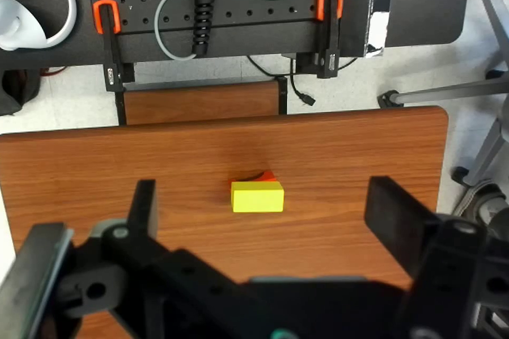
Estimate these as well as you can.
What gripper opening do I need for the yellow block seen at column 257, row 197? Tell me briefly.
I'd estimate 3.8 centimetres.

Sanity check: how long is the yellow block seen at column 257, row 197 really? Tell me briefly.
It comes to about 6.2 centimetres.

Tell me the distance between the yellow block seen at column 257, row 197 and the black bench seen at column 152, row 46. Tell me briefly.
The distance is about 23.4 centimetres.

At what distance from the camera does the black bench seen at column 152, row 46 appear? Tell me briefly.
The black bench seen at column 152, row 46 sits about 50.2 centimetres away.

